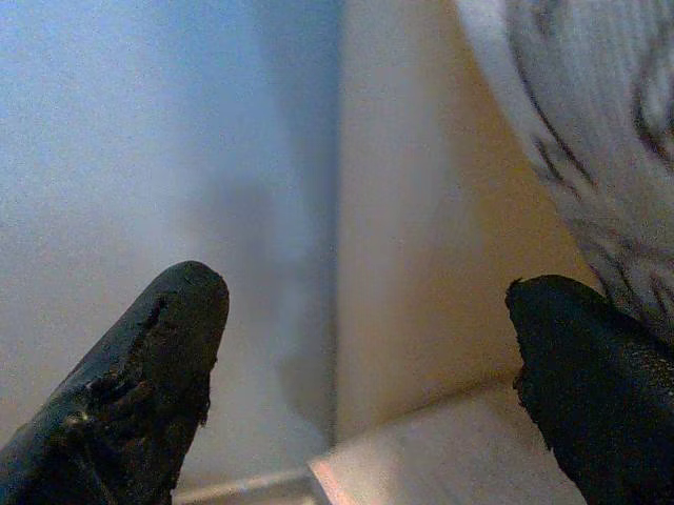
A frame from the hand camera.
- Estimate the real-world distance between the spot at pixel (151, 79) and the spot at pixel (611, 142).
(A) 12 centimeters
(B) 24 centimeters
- B
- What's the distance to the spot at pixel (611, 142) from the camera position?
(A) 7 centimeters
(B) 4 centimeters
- A
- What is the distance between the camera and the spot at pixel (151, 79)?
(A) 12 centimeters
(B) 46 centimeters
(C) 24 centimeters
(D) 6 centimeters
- C
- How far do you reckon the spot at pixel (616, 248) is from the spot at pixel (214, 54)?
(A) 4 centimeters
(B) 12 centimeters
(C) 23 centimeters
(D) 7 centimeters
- C
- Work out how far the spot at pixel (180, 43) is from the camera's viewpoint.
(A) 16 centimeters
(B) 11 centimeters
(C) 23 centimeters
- C
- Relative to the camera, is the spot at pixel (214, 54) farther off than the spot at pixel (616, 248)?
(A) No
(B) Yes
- B
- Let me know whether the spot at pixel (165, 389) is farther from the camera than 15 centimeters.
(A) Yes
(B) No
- B
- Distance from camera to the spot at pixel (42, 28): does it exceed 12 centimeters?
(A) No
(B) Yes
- B
